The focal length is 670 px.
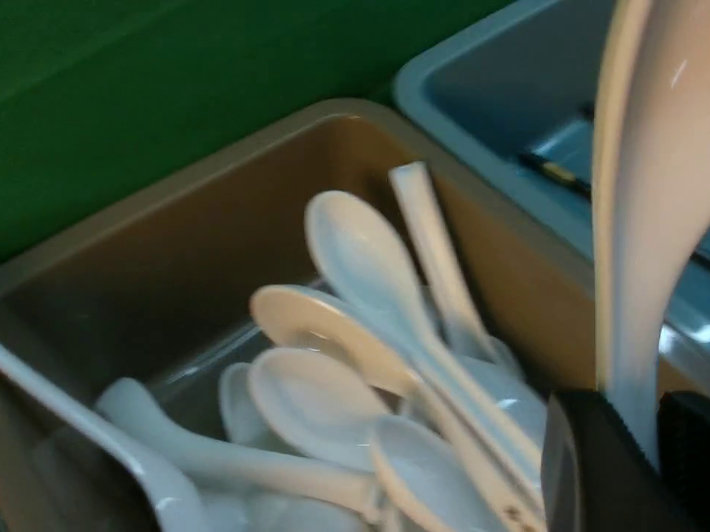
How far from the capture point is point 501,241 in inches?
10.95

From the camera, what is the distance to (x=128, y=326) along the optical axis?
0.33 metres

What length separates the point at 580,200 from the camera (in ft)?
1.30

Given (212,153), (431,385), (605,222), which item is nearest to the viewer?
(605,222)

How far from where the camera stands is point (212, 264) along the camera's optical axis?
333mm

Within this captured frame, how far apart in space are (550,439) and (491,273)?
7.04 inches

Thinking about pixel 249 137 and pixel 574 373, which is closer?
pixel 574 373

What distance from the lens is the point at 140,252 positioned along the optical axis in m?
0.31

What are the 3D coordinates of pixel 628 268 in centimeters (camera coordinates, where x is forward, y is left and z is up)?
(12.8, -5.3, -0.1)

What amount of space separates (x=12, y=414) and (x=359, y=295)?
5.54 inches

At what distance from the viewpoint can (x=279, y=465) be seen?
0.828 ft

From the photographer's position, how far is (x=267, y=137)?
12.62 inches

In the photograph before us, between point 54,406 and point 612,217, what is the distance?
200mm

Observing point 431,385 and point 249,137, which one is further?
point 249,137

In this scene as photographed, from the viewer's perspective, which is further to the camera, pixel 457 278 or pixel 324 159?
pixel 324 159

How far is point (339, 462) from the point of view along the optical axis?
0.26 m

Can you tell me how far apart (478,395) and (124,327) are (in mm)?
174

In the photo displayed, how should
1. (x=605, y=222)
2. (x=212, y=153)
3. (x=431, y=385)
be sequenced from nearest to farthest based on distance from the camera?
(x=605, y=222)
(x=431, y=385)
(x=212, y=153)

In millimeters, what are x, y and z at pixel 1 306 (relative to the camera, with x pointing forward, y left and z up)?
(278, 145, -17)

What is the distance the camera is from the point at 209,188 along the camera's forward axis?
308mm

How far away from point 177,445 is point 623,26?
22.1cm

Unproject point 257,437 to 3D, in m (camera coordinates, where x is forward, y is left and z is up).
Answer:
(0.276, 0.040, -0.071)

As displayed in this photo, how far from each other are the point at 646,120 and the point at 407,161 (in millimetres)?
185
